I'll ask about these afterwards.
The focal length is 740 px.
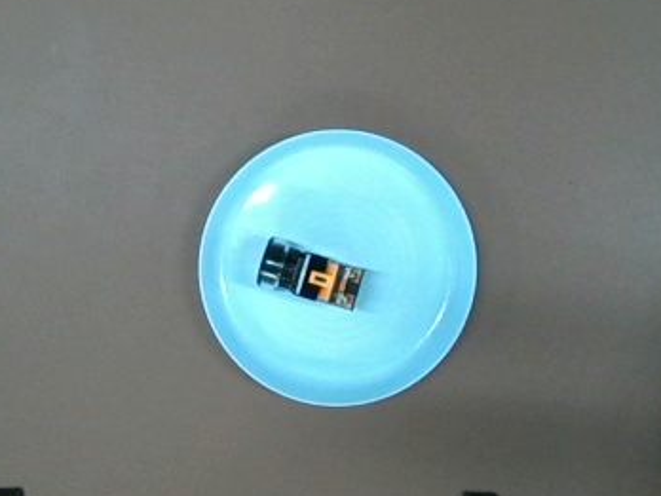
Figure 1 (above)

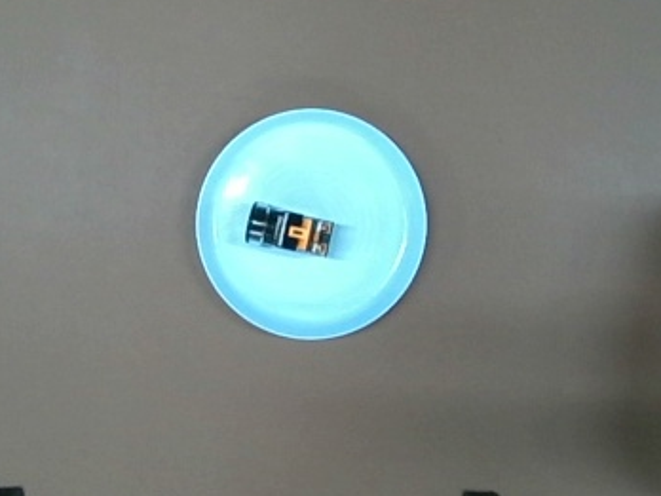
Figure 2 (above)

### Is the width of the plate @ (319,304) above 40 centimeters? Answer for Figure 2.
no

